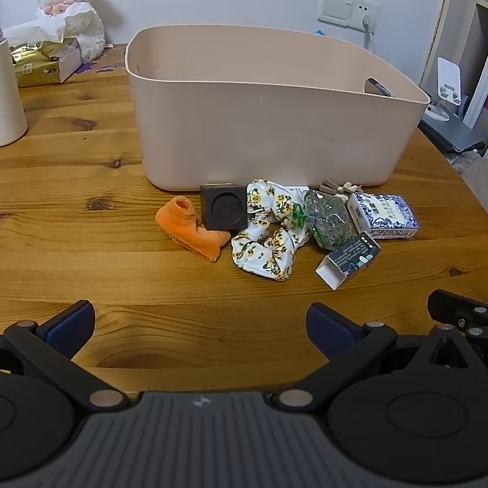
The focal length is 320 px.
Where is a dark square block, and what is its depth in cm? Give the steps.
Position in the image: (223, 208)
Opposite edges: (223, 184), (224, 230)
Size in pixels = √((224 - 223)² + (230 - 184)²) = 46 px
Real size ≈ 3.5 cm
Depth = focal length × real size / size in pixels = 320 × 3.5 / 46 = 24.3 cm
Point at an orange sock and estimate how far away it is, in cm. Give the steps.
Position in the image: (189, 227)
Opposite edges: (163, 205), (220, 252)
Size in pixels = √((220 - 163)² + (252 - 205)²) = 74 px
Real size ≈ 5.5 cm
Depth = focal length × real size / size in pixels = 320 × 5.5 / 74 = 23.8 cm
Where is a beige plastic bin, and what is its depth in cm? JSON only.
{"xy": [266, 130], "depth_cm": 24.1}
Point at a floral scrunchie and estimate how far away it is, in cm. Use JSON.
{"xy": [266, 243], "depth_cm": 24.8}
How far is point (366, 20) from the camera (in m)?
0.612
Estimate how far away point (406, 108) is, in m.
0.232
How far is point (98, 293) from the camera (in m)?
0.226
